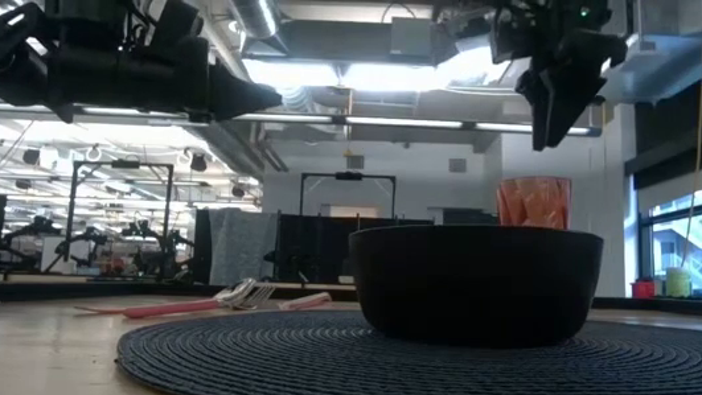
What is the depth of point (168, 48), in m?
0.419
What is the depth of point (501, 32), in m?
0.443
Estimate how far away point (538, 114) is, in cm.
51.0
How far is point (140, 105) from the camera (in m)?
0.423
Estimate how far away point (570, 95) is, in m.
0.442
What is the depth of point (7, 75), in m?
0.384
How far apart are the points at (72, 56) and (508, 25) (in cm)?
41.8
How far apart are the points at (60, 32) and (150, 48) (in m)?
0.081
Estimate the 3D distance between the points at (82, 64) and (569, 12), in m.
0.477
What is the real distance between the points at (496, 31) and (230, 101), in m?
0.291
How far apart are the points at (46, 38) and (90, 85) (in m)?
0.058
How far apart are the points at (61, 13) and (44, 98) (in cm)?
8.1
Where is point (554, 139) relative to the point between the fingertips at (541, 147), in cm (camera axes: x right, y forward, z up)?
0.3, -3.1, 0.2
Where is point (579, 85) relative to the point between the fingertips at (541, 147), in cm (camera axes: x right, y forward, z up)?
2.1, -5.0, 5.2
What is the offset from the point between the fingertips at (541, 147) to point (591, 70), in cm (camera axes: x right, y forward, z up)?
2.3, -7.0, 6.0
